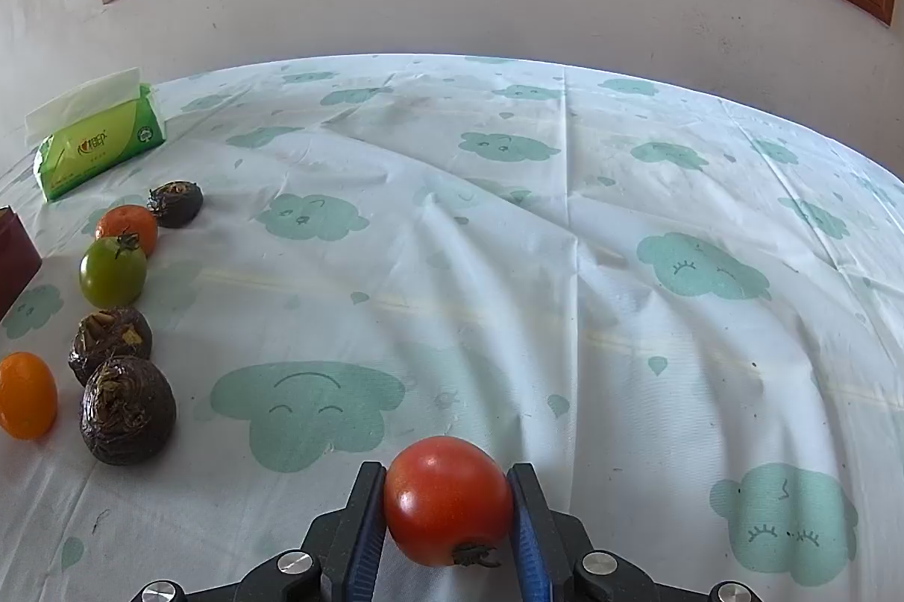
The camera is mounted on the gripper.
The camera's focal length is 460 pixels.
Report the depth value at the green tomato at <113, 270>. -> around 167 millimeters
Not the length, the width: how wide is the small red tomato at <448, 503>? -> around 30 millimeters
How far away does the green tissue pack sit from the point where this was shot? -> around 284 millimeters
Straight-line distance, the small red tomato at <448, 503> to the green tissue pack at <100, 123>? -> around 433 millimeters
Depth estimate for the small red tomato at <448, 503>, please. -> around 99 millimeters
